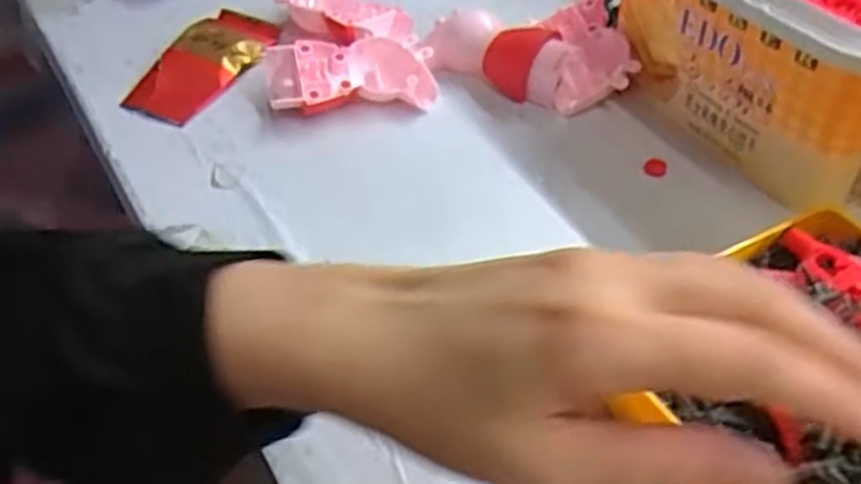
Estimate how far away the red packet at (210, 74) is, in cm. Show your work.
Opposite edges: (141, 115), (253, 17)
Physical span ≈ 10.2 cm
Span in pixels = √((253 − 141)² + (115 − 17)²) = 149 px
Focal length ≈ 850 px
Distance = focal length × physical span ÷ span in pixels = 850 × 10.2 ÷ 149 = 58.2 cm
